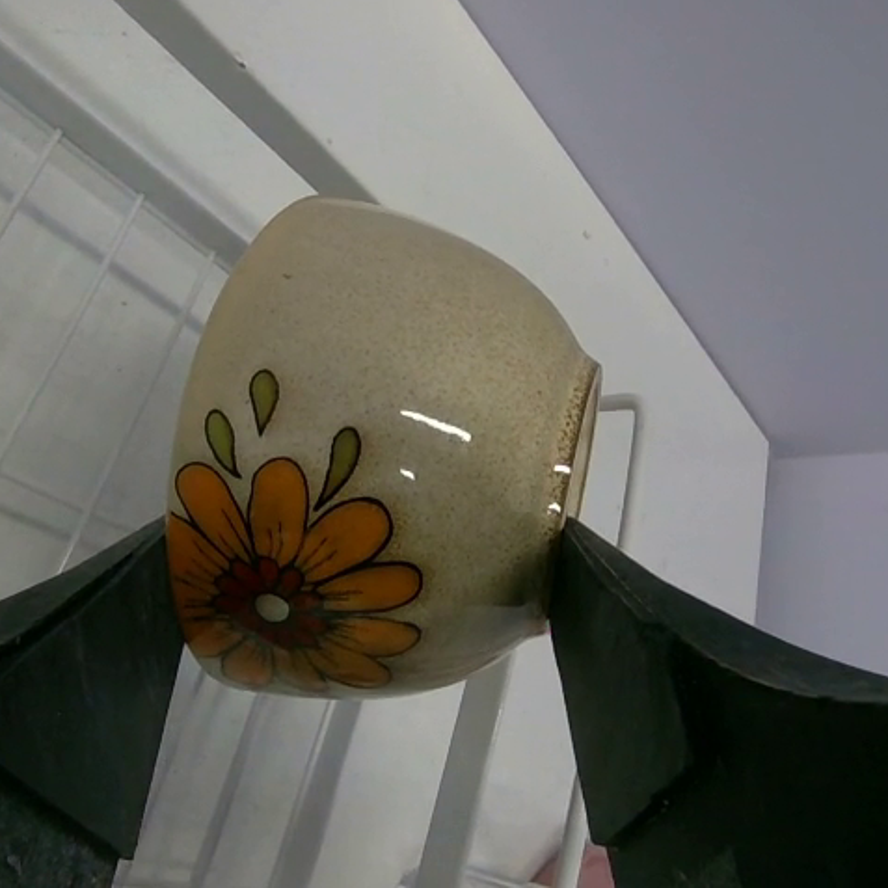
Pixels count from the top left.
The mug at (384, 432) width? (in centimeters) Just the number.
7.2
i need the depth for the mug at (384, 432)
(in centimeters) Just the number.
11.9
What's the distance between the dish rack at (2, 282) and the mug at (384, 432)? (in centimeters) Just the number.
16.2
